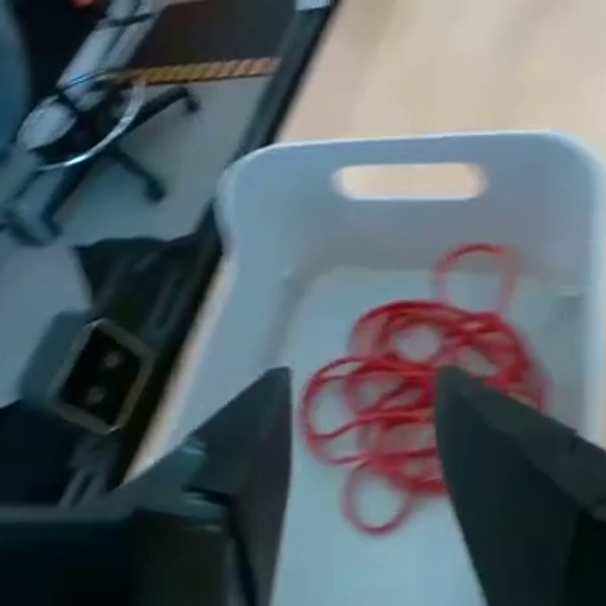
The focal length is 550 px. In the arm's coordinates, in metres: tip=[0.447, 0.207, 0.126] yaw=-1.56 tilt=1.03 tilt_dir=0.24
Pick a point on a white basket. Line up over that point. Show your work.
White basket: at (332, 255)
Spot straight below the gripper: (449, 532)
Error right in the picture ≈ -0.036 m
Error up in the picture ≈ 0.125 m
Picture right, in the arm's axes = (cos(yaw), sin(yaw)) = (cos(-1.56), sin(-1.56)) = (0.011, -1.000)
Picture up, in the arm's axes = (-sin(yaw), cos(yaw)) = (1.000, 0.011)
Move = error right × picture right + error up × picture up = -0.036 × (0.011, -1.000) + 0.125 × (1.000, 0.011) = (0.125, 0.037) m
Target = tip + move = (0.447, 0.207) + (0.125, 0.037) = (0.572, 0.244) m
Distance to move = √(0.125² + 0.037²) = 0.130 m
Lined up before moving (within 0.02 m)? 0.130 ≥ 0.02, so no
